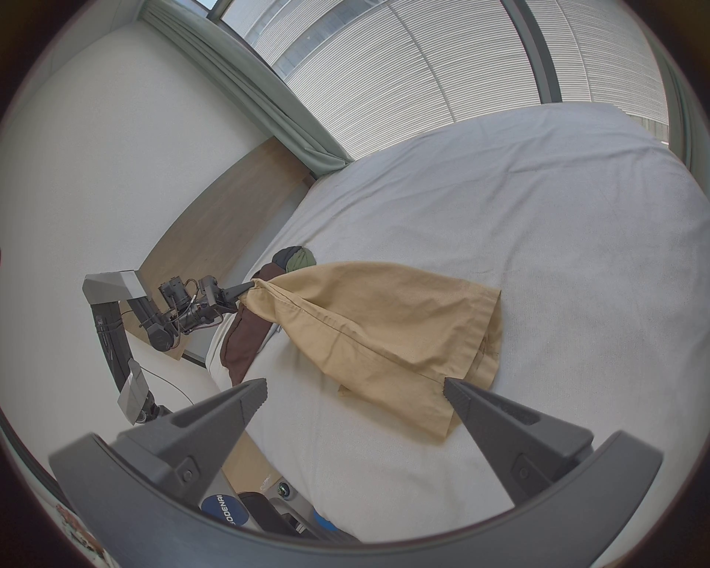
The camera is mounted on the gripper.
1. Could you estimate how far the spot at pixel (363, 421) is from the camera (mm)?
256 mm
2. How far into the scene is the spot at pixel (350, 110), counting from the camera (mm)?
931 mm
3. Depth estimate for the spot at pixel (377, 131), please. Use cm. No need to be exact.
102 cm
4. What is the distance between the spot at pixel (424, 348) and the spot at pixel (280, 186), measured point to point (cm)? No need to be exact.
132 cm
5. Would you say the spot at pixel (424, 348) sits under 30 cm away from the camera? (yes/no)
Yes
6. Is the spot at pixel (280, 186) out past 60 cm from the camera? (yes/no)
Yes
